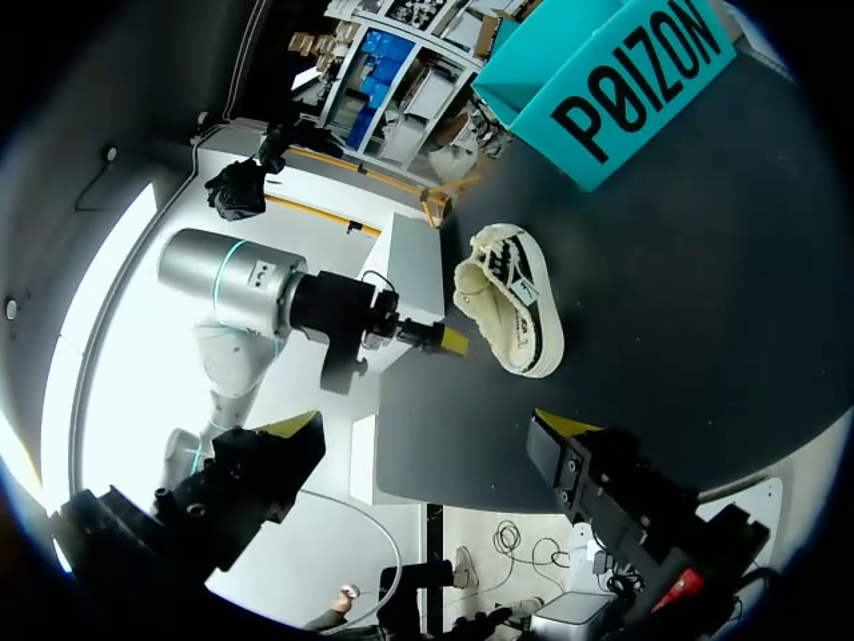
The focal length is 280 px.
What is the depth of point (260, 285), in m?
0.234
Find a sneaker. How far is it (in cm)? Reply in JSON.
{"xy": [502, 286], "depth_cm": 32.8}
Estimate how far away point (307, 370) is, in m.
1.579
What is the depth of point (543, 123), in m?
0.239
